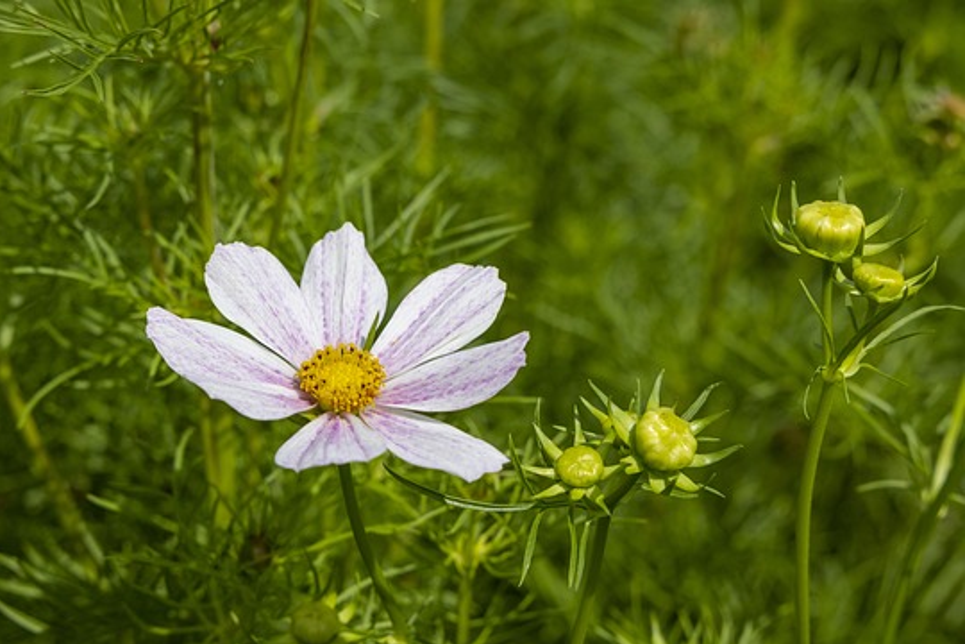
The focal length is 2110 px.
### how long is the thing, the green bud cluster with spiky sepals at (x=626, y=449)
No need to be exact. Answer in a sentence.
The estimate for the length of the green bud cluster with spiky sepals at (x=626, y=449) is 4 cm.

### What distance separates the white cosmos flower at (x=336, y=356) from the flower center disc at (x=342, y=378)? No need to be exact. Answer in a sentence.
As the crow flies, the white cosmos flower at (x=336, y=356) to the flower center disc at (x=342, y=378) is 1 cm.

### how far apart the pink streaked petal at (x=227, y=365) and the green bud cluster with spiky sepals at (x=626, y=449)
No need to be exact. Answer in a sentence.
The pink streaked petal at (x=227, y=365) and the green bud cluster with spiky sepals at (x=626, y=449) sit about 7 cm from each other.

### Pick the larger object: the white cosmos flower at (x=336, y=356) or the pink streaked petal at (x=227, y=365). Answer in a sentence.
By real-world size, the winner out of the white cosmos flower at (x=336, y=356) and the pink streaked petal at (x=227, y=365) is the white cosmos flower.

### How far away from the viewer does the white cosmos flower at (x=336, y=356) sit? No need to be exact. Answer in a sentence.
Measured from the camera, the white cosmos flower at (x=336, y=356) is 40 cm away.

